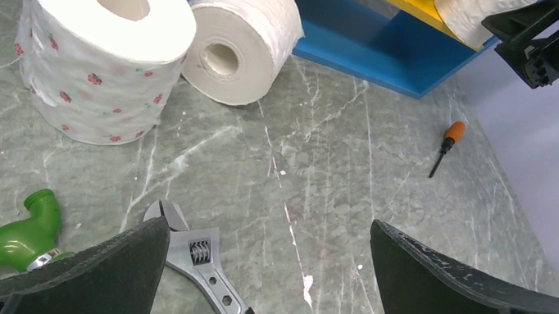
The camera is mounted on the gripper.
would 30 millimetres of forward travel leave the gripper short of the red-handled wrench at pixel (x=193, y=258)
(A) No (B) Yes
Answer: B
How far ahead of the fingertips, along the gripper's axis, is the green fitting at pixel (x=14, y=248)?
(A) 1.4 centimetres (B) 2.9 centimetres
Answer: B
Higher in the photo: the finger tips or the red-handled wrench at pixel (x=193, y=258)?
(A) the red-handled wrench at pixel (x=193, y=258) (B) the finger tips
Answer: B
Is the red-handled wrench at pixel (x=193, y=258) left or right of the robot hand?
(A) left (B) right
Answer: A
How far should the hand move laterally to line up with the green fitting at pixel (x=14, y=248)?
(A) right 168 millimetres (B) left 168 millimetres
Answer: B
